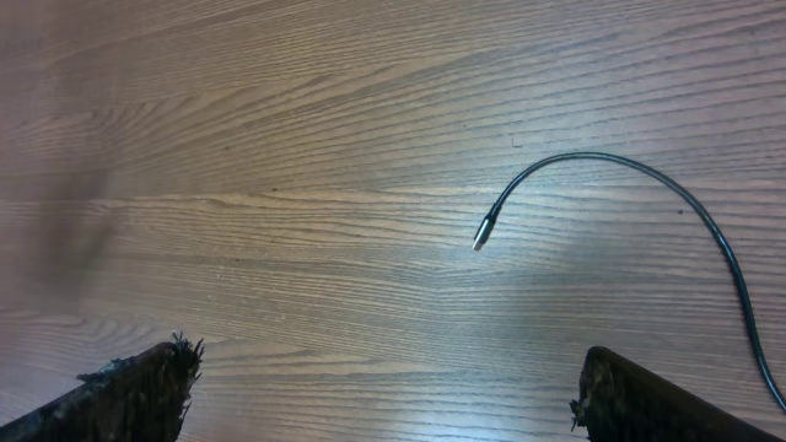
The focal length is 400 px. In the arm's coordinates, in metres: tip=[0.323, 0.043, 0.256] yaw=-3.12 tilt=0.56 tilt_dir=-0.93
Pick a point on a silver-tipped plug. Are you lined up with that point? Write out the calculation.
Silver-tipped plug: pixel (484, 231)
Where the gripper would land: (496, 264)
Offset right in the picture ≈ -0.009 m
Offset up in the picture ≈ 0.029 m
Picture right, in the arm's axes = (cos(yaw), sin(yaw)) = (cos(-3.12), sin(-3.12)) = (-1.000, -0.022)
Picture up, in the arm's axes = (-sin(yaw), cos(yaw)) = (0.022, -1.000)
Move = offset right × picture right + offset up × picture up = -0.009 × (-1.000, -0.022) + 0.029 × (0.022, -1.000) = (0.010, -0.029) m
Goal = tip + move = (0.323, 0.043) + (0.010, -0.029) = (0.333, 0.014) m
Distance to move = √(0.010² + (-0.029)²) = 0.031 m
Lined up (within 0.02 m)? 0.031 ≥ 0.02, so no
